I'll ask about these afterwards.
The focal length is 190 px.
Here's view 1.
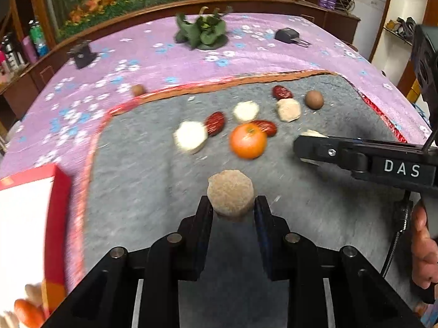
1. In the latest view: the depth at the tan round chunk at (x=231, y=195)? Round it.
~0.10m
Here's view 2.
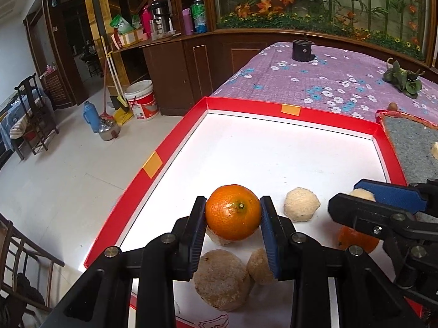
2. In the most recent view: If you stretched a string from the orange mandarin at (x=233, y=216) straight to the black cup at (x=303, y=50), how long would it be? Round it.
~0.55m
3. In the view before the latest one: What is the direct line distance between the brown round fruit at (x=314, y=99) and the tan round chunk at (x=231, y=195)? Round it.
~0.18m
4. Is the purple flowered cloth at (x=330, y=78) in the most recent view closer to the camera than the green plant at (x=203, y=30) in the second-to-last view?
Nope
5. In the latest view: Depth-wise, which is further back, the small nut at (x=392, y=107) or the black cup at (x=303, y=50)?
The black cup
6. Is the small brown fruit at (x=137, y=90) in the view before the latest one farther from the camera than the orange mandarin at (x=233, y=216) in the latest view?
Yep
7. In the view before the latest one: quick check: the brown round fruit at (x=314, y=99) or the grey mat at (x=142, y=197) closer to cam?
The grey mat
